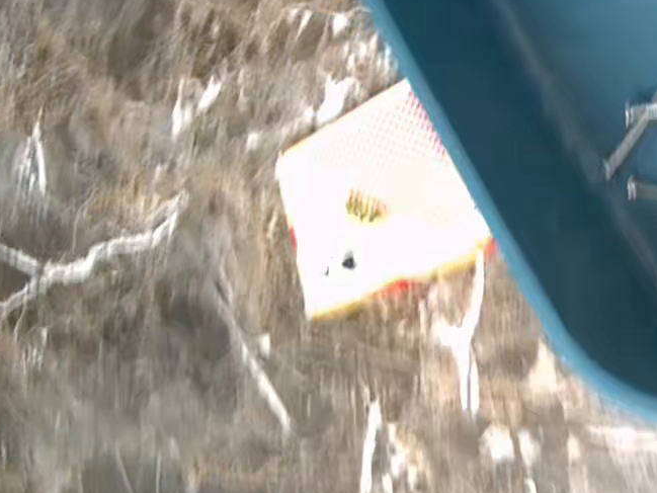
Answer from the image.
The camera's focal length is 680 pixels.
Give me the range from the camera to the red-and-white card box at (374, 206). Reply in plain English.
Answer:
In this image, the depth of the red-and-white card box at (374, 206) is roughly 29.0 centimeters.
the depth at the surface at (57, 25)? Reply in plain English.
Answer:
Looking through the camera, the surface at (57, 25) is about 51.6 centimeters away.
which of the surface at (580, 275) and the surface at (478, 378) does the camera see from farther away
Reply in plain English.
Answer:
Of the surface at (580, 275) and the surface at (478, 378), the more distant from the viewpoint is the surface at (478, 378).
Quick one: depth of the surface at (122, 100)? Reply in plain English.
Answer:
From the lens, the surface at (122, 100) is about 46.2 centimeters away.
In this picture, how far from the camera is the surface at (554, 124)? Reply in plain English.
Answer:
The surface at (554, 124) sits 23.8 centimeters from the camera.
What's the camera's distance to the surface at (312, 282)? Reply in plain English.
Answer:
The surface at (312, 282) appears at a camera distance of 31.2 centimeters.
